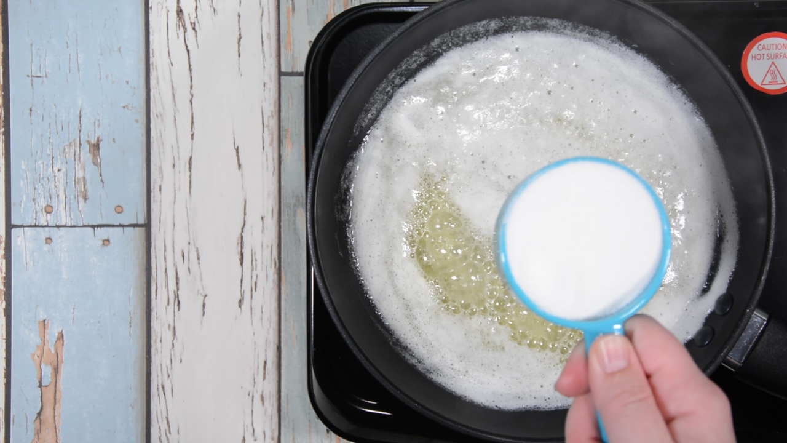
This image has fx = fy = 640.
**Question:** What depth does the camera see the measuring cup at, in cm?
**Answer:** The depth is 29.2 cm.

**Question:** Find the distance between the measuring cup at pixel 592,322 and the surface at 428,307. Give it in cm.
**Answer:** 11.3 cm or so.

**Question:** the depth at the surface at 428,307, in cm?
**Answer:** Roughly 38.1 cm.

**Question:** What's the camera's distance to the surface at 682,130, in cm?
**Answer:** It's roughly 37.6 cm from the lens.

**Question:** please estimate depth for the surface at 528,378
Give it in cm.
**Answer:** Roughly 37.7 cm from the viewpoint.

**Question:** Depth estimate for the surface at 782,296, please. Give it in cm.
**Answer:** Maybe 38.9 cm.

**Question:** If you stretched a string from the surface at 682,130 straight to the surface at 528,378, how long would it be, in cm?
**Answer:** Straight line: 17.2 cm.

